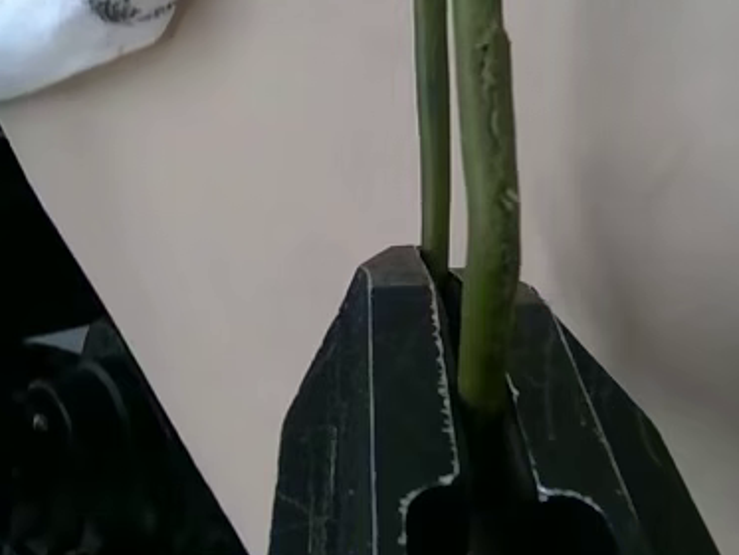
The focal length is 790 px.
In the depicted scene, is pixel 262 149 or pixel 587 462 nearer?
pixel 587 462

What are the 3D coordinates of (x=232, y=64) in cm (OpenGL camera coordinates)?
(-3.1, 5.0, -18.0)

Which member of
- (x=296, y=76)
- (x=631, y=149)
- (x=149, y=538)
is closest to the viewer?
(x=631, y=149)

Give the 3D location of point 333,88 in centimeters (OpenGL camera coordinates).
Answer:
(-0.7, 3.8, -15.5)

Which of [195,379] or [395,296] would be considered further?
[195,379]

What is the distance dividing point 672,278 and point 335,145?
7.3cm

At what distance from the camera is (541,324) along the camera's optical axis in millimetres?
77

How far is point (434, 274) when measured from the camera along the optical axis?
10.0cm

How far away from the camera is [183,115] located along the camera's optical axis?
20.0 centimetres

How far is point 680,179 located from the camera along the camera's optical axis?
10.5cm

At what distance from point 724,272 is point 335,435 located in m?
0.064

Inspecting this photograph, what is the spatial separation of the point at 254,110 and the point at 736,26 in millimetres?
107

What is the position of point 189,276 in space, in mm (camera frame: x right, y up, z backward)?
(-47, 1, -207)

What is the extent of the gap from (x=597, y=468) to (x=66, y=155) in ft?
0.765

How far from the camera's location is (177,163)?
0.205 metres

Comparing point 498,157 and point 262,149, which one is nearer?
point 498,157

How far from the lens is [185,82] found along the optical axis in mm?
197

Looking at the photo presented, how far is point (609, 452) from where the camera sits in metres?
0.063

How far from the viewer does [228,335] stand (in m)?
0.196

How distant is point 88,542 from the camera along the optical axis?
343 millimetres

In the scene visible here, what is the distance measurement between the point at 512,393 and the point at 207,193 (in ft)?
0.469

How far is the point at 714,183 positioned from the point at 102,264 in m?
0.191

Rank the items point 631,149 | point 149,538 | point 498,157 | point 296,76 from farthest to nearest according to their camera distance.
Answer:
point 149,538 → point 296,76 → point 631,149 → point 498,157
